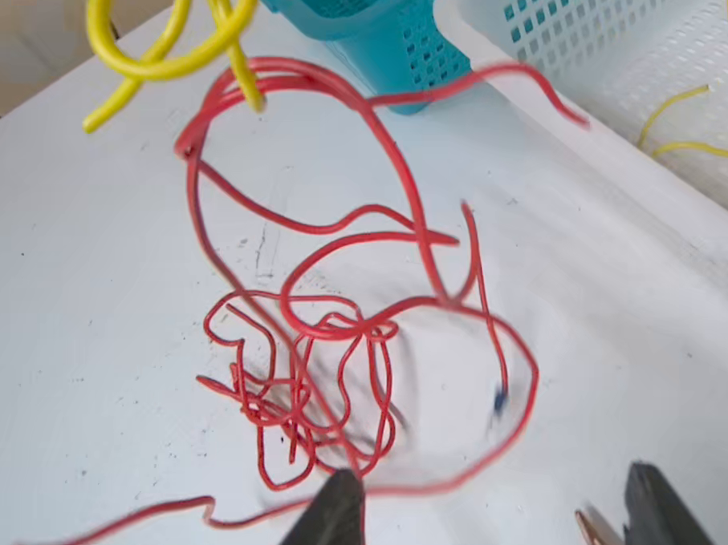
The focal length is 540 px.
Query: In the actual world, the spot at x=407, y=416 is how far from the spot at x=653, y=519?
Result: 21.0 centimetres.
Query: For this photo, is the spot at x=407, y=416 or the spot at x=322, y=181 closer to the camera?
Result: The spot at x=407, y=416.
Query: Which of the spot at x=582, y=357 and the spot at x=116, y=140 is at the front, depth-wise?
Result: The spot at x=582, y=357.
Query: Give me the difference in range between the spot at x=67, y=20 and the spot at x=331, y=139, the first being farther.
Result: 20.2 centimetres.
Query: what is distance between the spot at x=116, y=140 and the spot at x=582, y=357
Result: 39.9 centimetres.
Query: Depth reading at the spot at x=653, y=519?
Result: 7.8 centimetres.
